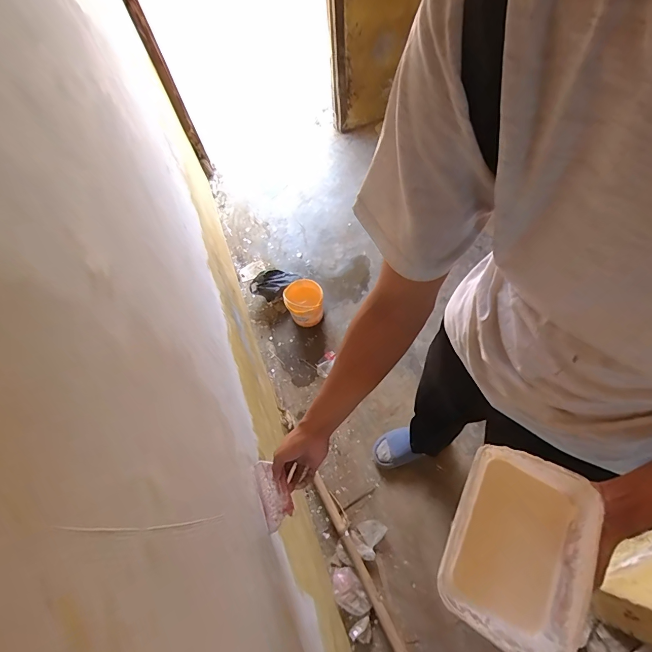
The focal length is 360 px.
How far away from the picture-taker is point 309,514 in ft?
4.051

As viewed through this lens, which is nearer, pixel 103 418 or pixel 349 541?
pixel 103 418

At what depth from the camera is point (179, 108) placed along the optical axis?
1555 millimetres

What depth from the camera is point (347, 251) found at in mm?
1690

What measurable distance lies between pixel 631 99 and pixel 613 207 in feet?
0.204

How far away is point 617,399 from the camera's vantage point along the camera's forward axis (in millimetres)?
354

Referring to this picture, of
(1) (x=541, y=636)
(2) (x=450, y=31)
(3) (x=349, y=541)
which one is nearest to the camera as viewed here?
(2) (x=450, y=31)

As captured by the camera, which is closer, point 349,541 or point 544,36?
point 544,36

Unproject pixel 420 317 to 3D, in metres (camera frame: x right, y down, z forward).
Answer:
(0.117, -0.010, 0.450)

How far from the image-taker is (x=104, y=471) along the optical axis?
0.276 metres

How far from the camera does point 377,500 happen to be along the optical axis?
1.232 metres

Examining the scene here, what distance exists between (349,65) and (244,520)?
80.26 inches

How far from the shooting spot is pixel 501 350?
45.1 centimetres

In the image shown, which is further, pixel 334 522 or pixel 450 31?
pixel 334 522

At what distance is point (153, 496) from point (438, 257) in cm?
34.5

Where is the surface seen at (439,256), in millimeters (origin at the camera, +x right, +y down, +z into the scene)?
(108, -66, 345)

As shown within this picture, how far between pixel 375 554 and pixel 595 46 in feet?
4.317

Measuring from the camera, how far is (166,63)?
1.451 meters

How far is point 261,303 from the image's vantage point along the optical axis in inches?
62.54

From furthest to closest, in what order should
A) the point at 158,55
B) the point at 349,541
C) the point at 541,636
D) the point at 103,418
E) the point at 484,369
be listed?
the point at 158,55 > the point at 349,541 > the point at 484,369 > the point at 541,636 > the point at 103,418

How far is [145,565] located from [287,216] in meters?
1.654

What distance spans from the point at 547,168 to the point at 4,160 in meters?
0.559

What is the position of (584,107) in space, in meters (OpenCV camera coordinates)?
(0.134, -0.113, 0.188)
